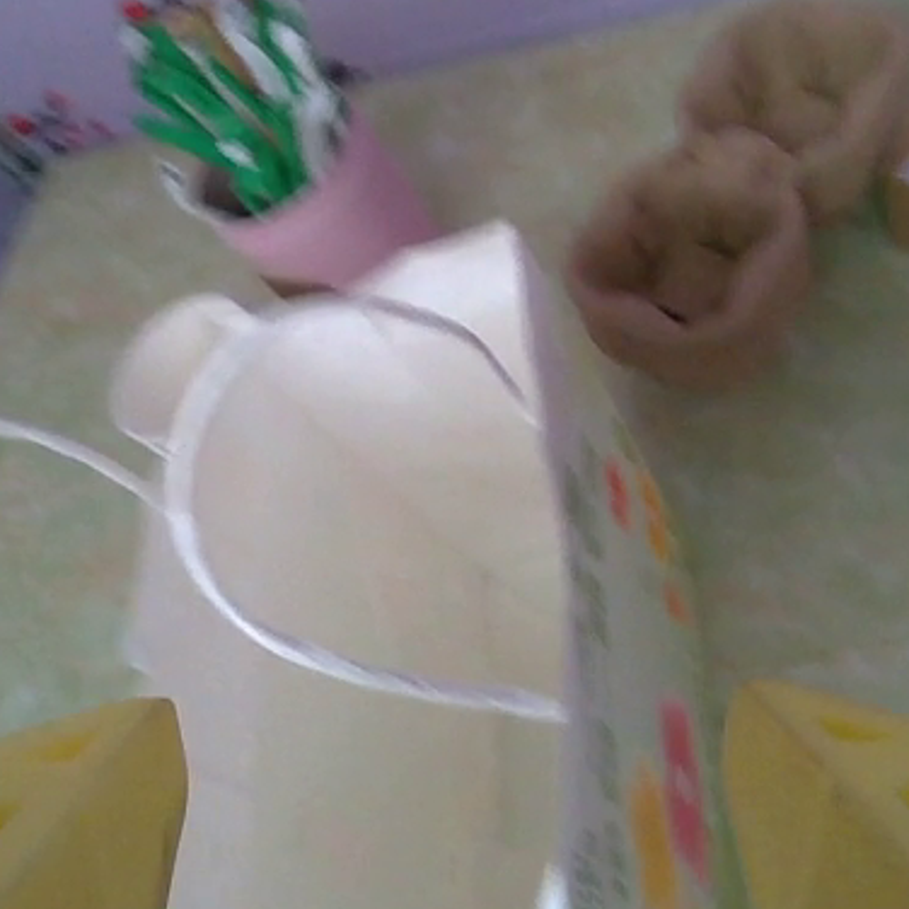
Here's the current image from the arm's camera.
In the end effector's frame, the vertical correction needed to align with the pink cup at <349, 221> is 7 centimeters down.
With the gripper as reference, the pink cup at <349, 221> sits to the left.
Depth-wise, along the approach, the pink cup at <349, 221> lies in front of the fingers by 44 centimeters.
